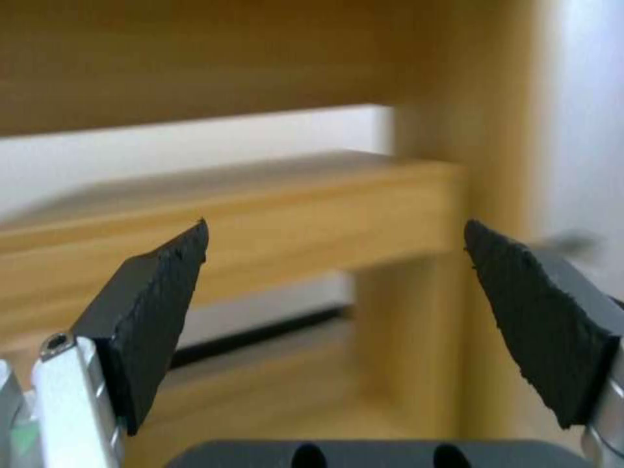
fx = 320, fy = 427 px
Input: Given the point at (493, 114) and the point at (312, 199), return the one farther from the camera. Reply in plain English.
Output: Given the point at (493, 114) and the point at (312, 199), the farther one from the lens is the point at (493, 114).
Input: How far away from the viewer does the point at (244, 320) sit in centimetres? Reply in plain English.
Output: The distance between the camera and the point at (244, 320) comes out to 106.7 centimeters.
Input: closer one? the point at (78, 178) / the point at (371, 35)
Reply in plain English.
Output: Of the point at (78, 178) and the point at (371, 35), the shallower in depth is the point at (371, 35).
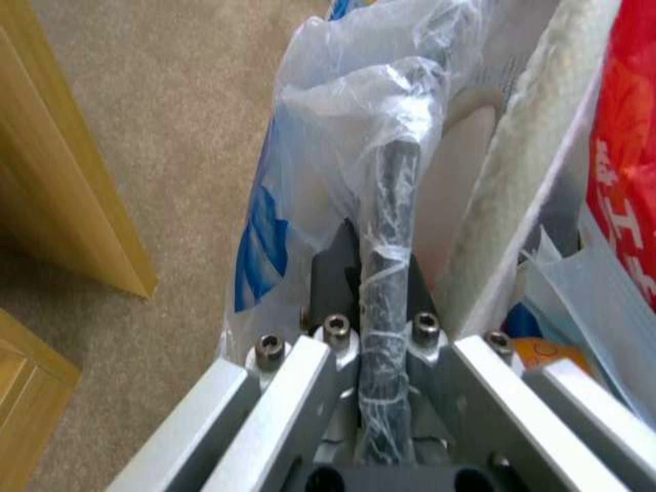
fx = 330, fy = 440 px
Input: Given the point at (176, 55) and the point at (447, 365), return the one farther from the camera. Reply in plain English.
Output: Given the point at (176, 55) and the point at (447, 365), the farther one from the lens is the point at (176, 55).
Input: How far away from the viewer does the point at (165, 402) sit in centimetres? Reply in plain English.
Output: The distance between the camera and the point at (165, 402) comes out to 41.2 centimeters.
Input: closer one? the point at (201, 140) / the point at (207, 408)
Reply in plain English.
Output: Of the point at (201, 140) and the point at (207, 408), the shallower in depth is the point at (207, 408).
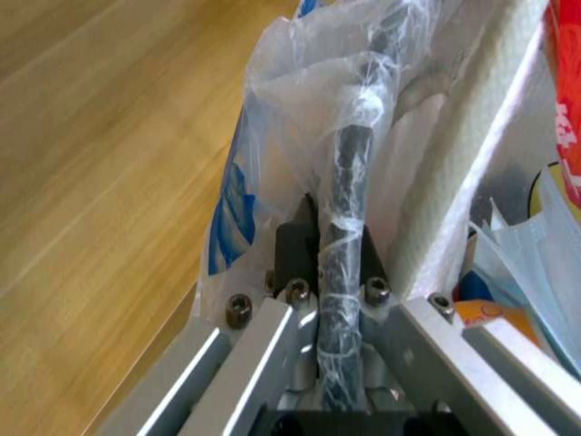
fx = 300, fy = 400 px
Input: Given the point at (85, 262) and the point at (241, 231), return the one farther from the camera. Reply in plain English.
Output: Given the point at (85, 262) and the point at (241, 231), the farther one from the lens is the point at (85, 262).
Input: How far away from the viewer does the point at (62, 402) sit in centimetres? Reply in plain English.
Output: The distance between the camera and the point at (62, 402) comes out to 24.3 centimeters.
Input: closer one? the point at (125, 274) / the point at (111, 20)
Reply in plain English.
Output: Of the point at (125, 274) and the point at (111, 20), the shallower in depth is the point at (125, 274).
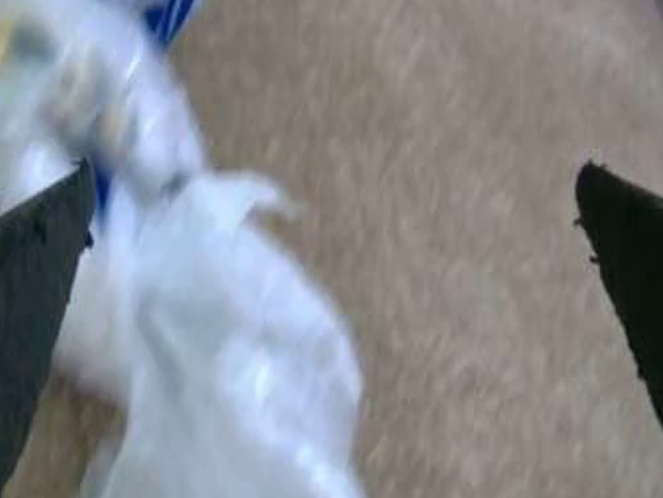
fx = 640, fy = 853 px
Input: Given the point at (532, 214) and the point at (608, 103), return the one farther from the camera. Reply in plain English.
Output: Given the point at (532, 214) and the point at (608, 103), the farther one from the lens is the point at (608, 103).
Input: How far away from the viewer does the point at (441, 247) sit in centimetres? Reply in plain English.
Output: The distance between the camera and the point at (441, 247) comes out to 26.0 centimeters.
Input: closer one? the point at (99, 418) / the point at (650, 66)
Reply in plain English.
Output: Of the point at (99, 418) and the point at (650, 66), the shallower in depth is the point at (99, 418).
